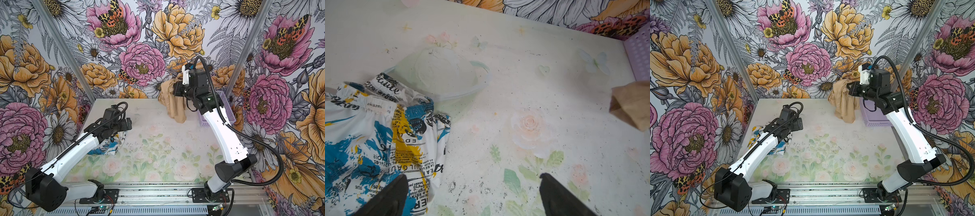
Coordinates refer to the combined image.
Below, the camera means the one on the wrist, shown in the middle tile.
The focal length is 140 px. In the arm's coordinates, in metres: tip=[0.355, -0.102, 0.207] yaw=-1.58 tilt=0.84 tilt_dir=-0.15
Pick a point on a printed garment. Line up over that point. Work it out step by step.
Printed garment: at (348, 145)
Where the gripper would land: (458, 168)
Gap right in the image ≈ -0.186 m
Gap up in the image ≈ 0.037 m
Image right, in the arm's axes = (cos(yaw), sin(yaw)) = (cos(-1.58), sin(-1.58)) = (-0.009, -1.000)
Image up, in the arm's axes = (-sin(yaw), cos(yaw)) = (1.000, -0.009)
Move = gap right × image right + gap up × image up = -0.186 × (-0.009, -1.000) + 0.037 × (1.000, -0.009) = (0.039, 0.186) m
Goal = tip + move = (0.355, -0.102) + (0.039, 0.186) = (0.394, 0.084) m
Length of the move = √(0.039² + 0.186²) = 0.190 m
Lined up already (within 0.02 m)? 0.190 ≥ 0.02, so no
